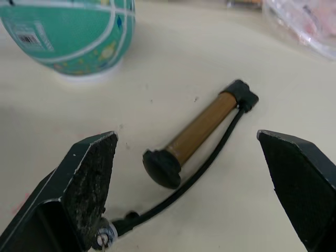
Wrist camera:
Input: At what distance from the camera does the pump seen at x=198, y=131 appear? Use millimetres. Answer in a sentence.
Output: From where the picture was taken, the pump seen at x=198, y=131 is about 218 millimeters away.
Input: How far does the camera sit from the surface at x=257, y=100? Use millimetres. Answer in a sentence.
Output: The z-distance from the camera to the surface at x=257, y=100 is 270 millimeters.
Input: Estimate depth: the surface at x=98, y=188. Use millimetres. Answer in a sentence.
Output: From the lens, the surface at x=98, y=188 is about 76 millimeters away.
Input: Range to the surface at x=115, y=13? Use millimetres. Answer in a sentence.
Output: The distance between the lens and the surface at x=115, y=13 is 257 millimeters.
Input: Tell me how far into the scene the surface at x=92, y=67 sits, measured from the camera. Use millimetres. Answer in a sentence.
Output: From the lens, the surface at x=92, y=67 is about 295 millimeters away.
